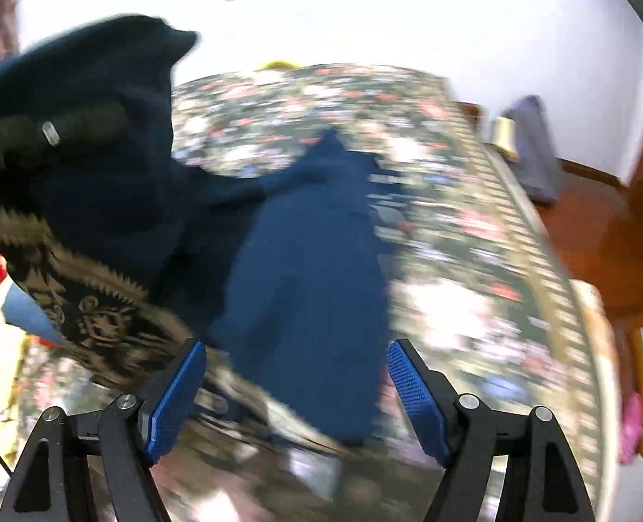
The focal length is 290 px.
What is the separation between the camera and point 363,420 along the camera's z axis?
146 mm

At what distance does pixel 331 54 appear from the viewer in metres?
1.001

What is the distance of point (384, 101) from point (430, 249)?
0.997ft

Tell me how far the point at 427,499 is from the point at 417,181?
0.336 m

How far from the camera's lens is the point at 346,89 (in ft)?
1.359

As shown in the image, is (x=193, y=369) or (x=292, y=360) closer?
(x=193, y=369)

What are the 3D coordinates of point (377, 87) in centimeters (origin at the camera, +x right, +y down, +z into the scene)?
(10.4, -30.4, 42.7)

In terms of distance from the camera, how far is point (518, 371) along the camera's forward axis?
15.1 cm

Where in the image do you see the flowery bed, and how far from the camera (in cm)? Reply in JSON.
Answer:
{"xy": [466, 242], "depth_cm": 25.7}

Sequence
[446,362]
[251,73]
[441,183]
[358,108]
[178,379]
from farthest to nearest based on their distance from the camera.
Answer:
[251,73] > [358,108] > [441,183] > [446,362] > [178,379]

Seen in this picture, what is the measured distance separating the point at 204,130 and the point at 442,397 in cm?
53.6

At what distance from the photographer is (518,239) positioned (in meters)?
0.257

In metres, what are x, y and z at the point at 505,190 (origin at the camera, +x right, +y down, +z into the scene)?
(0.254, -0.097, 0.324)

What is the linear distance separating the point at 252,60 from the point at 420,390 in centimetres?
140.7

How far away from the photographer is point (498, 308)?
18.9 centimetres

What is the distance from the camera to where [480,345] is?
0.562 feet

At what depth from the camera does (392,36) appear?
2.914 feet

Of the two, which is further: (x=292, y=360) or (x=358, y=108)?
(x=358, y=108)
